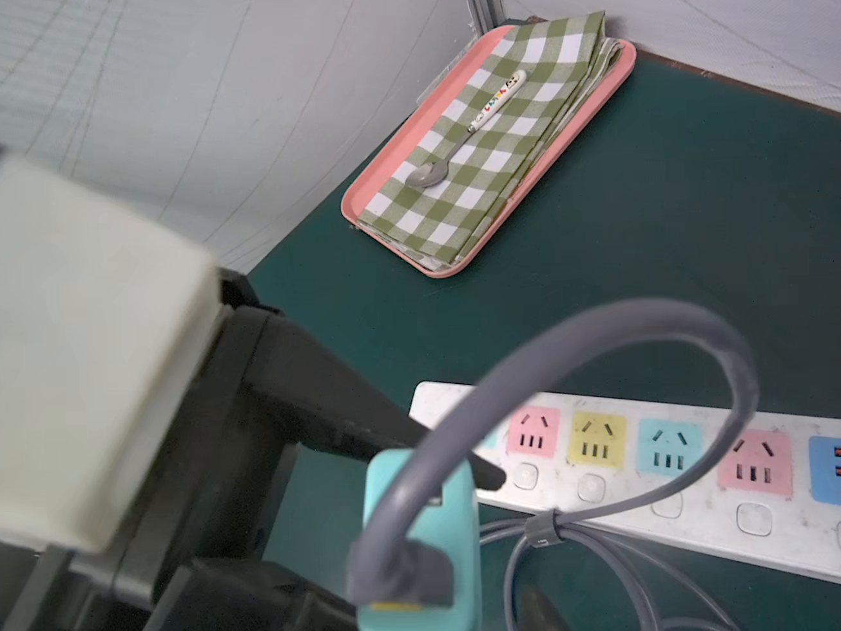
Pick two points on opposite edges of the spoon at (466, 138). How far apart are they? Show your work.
Actual span: about 16.4 cm
Edge pixels: (415, 188), (521, 86)
Span in the image = sqrt((521 - 415)^2 + (188 - 86)^2) = 147 px
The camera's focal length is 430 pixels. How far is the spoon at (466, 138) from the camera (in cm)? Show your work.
Depth = focal length * actual span / span in the image = 430 * 16.4 / 147 = 48.0 cm
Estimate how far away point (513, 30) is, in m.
0.536
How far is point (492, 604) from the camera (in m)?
0.300
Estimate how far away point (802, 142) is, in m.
0.352
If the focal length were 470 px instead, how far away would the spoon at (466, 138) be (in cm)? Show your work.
Depth = focal length * actual span / span in the image = 470 * 16.4 / 147 = 52.4 cm
